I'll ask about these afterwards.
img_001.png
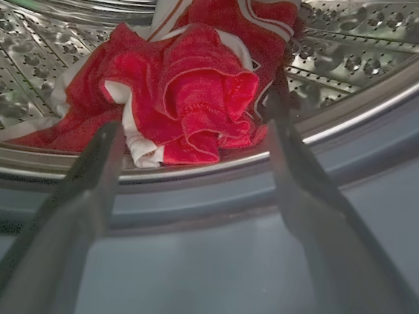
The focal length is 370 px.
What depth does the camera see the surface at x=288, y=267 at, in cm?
The camera is 17.6 centimeters from the surface at x=288, y=267.
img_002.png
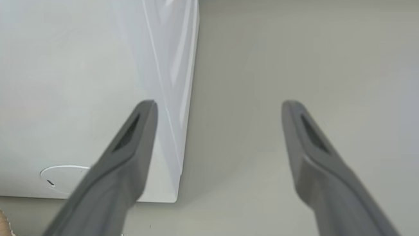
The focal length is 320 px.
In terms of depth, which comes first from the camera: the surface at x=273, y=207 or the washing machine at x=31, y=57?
Going with the washing machine at x=31, y=57.
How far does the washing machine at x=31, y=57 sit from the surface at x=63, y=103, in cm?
I'd say 5.7 centimeters.
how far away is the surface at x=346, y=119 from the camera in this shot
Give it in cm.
About 57.8 centimeters from the camera.
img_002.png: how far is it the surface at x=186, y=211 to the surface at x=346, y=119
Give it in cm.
I get 32.9 centimeters.
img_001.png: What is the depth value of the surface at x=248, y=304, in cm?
Estimated at 16.8 centimeters.
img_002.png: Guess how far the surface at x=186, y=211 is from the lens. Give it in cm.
49.7 centimeters or so.
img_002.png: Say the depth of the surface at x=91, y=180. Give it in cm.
Close to 8.0 centimeters.
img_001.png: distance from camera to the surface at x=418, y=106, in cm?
Estimated at 17.9 centimeters.
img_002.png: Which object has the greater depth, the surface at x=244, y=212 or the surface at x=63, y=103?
I think the surface at x=244, y=212.
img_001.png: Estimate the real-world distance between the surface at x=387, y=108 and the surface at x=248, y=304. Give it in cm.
They're about 11.9 centimeters apart.
